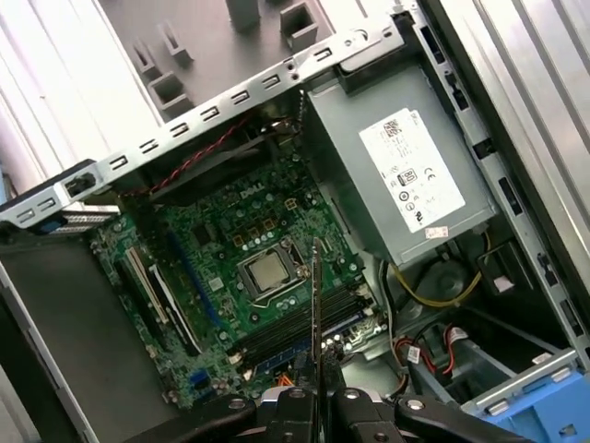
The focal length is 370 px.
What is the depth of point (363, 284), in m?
0.383
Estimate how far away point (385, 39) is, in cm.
23.3
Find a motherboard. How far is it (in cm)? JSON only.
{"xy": [209, 274], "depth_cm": 38.9}
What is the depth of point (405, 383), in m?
0.364
